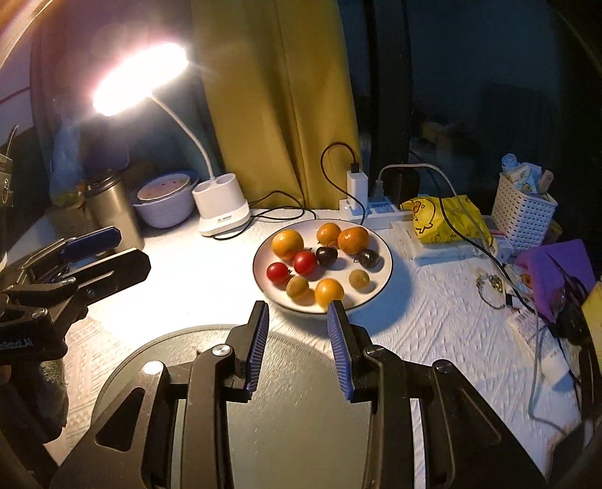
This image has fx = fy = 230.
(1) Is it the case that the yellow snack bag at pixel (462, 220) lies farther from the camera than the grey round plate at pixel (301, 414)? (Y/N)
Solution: Y
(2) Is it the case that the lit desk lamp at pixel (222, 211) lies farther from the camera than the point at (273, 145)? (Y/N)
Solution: Y
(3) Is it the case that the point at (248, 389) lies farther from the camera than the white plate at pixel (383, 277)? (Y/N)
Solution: N
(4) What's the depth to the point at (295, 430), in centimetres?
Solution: 15.1 cm
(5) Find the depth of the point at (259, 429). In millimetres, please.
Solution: 153 mm
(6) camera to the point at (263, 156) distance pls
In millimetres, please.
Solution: 392 mm
